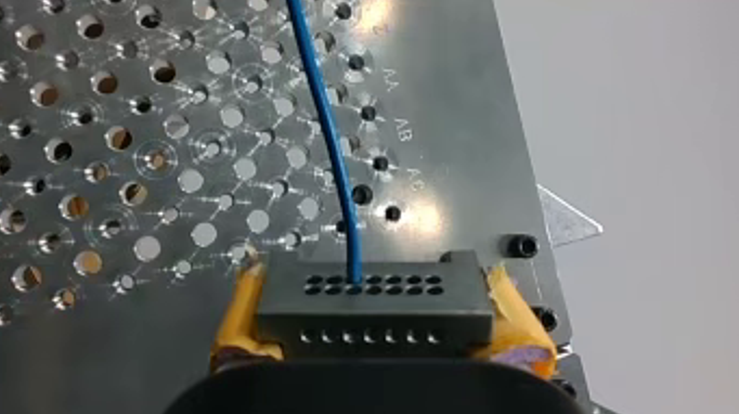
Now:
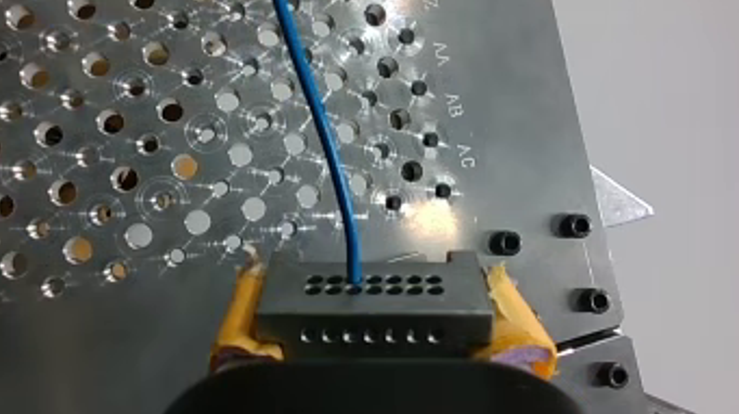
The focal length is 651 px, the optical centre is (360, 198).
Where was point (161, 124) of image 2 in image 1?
[110, 152]
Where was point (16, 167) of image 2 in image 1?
out of view
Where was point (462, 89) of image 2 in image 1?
[411, 114]
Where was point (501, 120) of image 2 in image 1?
[450, 143]
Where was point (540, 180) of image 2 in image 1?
[489, 202]
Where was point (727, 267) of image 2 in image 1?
[677, 283]
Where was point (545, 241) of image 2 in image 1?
[494, 262]
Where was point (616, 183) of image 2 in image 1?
[565, 202]
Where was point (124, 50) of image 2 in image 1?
[73, 80]
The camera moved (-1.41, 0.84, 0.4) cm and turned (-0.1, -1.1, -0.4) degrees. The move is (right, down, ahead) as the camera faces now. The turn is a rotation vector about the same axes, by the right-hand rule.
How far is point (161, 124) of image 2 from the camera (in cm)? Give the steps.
Same point in image 1: (110, 152)
Lens distortion: small
Corrected for the turn = (110, 152) rotated by (0.1, 1.1, 0.4) degrees = (125, 150)
Disparity in x = 125 - 161 = -36 px
Pixels from centre = 125 - 360 = -235 px
Depth = (focal length × move right - pixels from centre × move ahead) / disparity = (651 × (-1.41) - (-235) × 0.4) / (-36) = (-917.91 - (-94)) / (-36) = -823.91 / (-36) = 22.9 cm
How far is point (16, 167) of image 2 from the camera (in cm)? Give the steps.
Same point in image 1: out of view, so can't triangulate
Depth ≈ 21.7 cm
